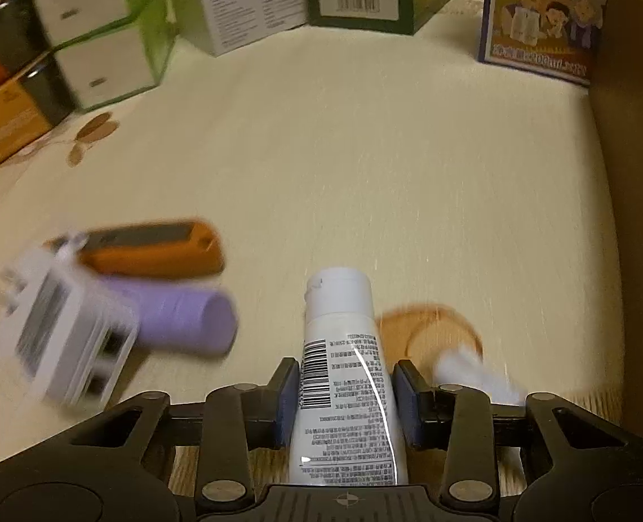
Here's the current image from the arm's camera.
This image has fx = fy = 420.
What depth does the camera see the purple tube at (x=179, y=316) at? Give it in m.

About 0.171m.

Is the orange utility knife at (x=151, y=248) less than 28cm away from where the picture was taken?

Yes.

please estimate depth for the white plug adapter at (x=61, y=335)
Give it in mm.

About 147mm.

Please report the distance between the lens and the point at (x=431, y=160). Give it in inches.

About 10.1in.

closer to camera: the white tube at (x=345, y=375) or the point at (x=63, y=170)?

The white tube at (x=345, y=375).

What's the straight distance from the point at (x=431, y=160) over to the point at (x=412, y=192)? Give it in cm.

About 3.3cm.

